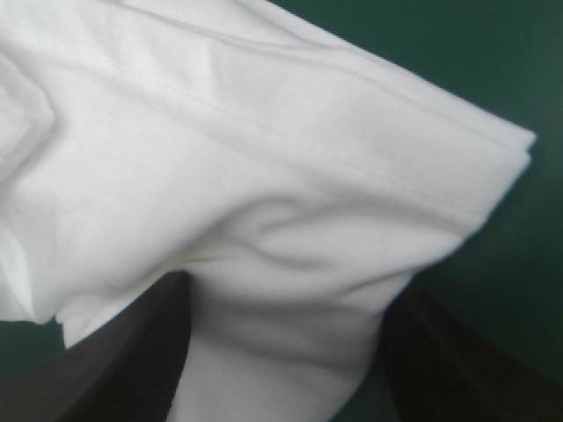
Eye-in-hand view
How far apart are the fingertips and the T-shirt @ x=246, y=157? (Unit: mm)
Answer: 44 mm
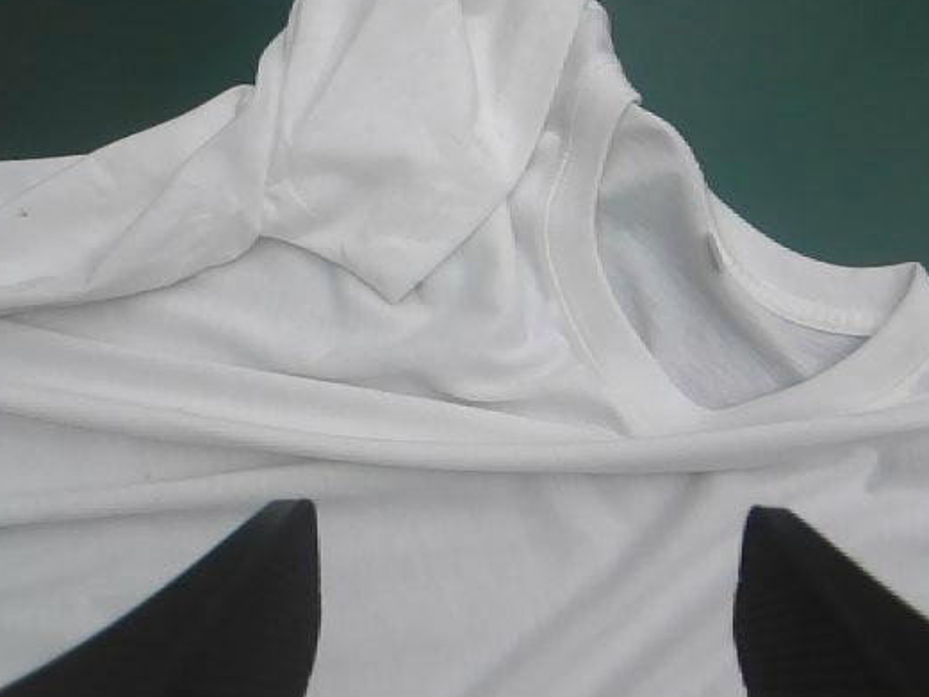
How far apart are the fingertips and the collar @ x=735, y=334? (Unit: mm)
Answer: 235 mm
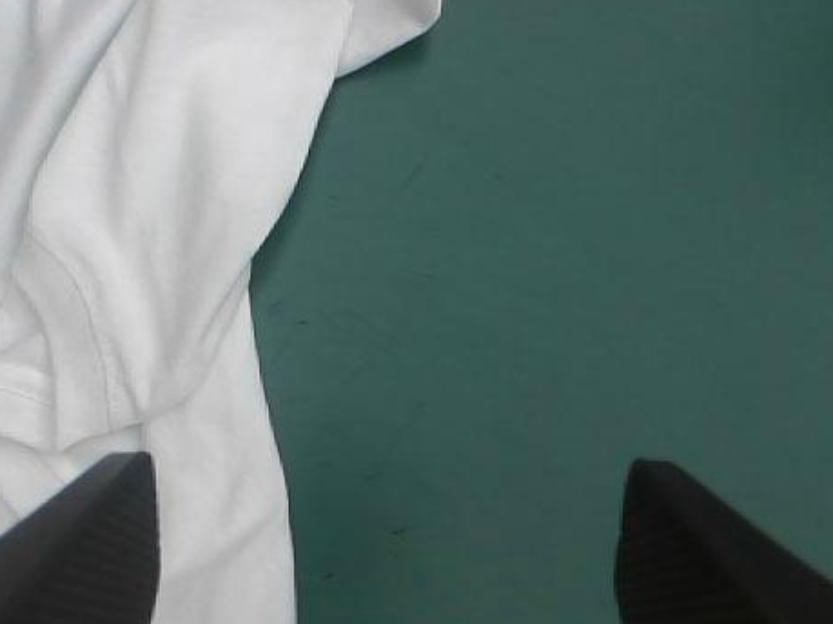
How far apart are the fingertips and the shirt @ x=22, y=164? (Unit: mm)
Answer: 291 mm
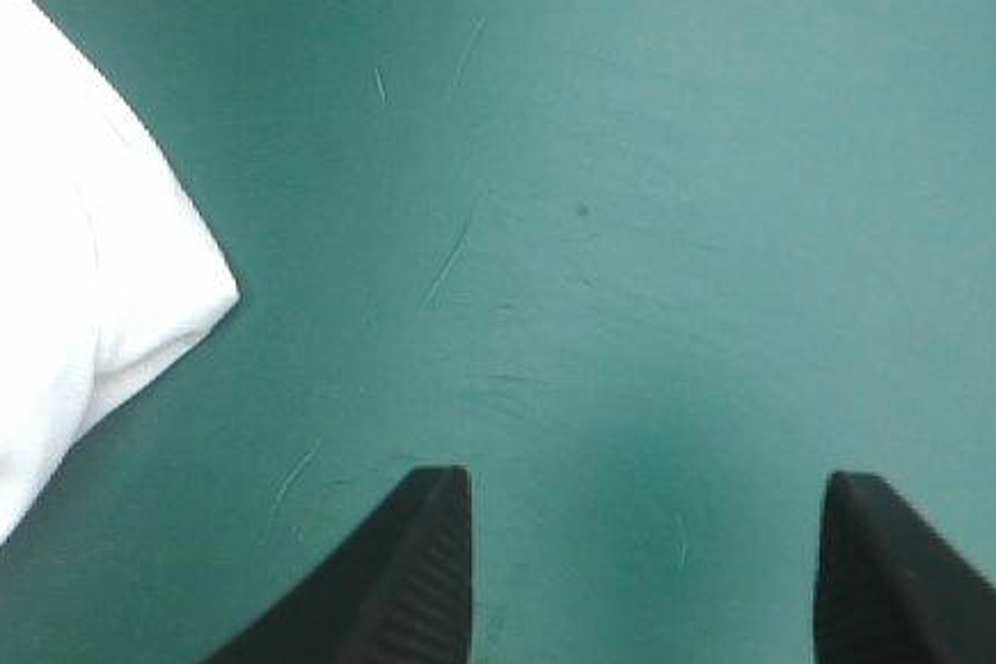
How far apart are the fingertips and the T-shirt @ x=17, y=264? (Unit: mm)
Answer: 278 mm
